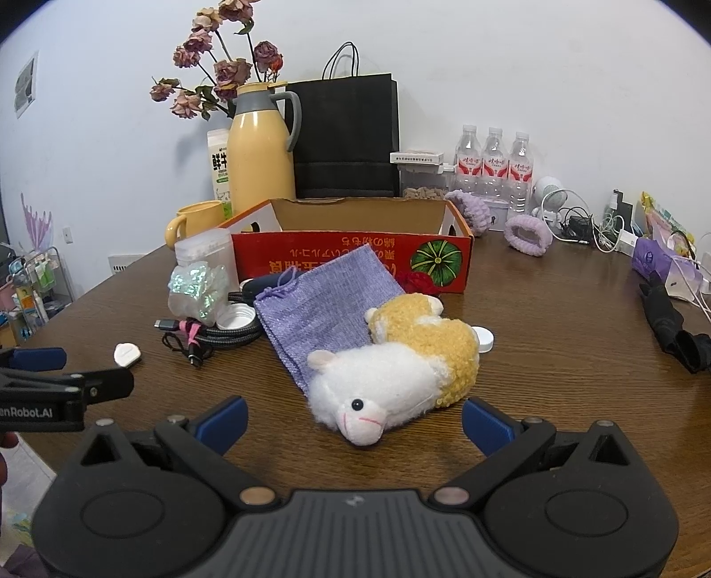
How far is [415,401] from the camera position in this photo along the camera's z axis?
0.191m

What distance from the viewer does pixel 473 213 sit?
55.0cm

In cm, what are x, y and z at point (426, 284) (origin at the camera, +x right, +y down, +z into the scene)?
(7.1, -3.7, 32.9)

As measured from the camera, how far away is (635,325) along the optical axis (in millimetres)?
311

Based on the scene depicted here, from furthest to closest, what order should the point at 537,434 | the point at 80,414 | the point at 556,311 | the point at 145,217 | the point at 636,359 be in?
the point at 145,217 > the point at 556,311 > the point at 636,359 > the point at 80,414 > the point at 537,434

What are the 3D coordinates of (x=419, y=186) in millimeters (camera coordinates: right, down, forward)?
(134, -282, 649)

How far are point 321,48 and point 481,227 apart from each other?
1.959 ft

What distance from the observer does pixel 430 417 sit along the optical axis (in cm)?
22.0

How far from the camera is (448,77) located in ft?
1.943

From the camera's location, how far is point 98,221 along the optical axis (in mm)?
1057

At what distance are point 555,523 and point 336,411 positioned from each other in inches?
6.02

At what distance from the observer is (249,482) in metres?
0.060

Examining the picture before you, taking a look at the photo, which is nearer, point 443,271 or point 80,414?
point 80,414

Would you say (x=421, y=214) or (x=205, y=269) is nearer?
(x=205, y=269)

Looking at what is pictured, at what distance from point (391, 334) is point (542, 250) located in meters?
0.404

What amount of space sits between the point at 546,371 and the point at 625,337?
0.153 m

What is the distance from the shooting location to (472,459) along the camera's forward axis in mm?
187
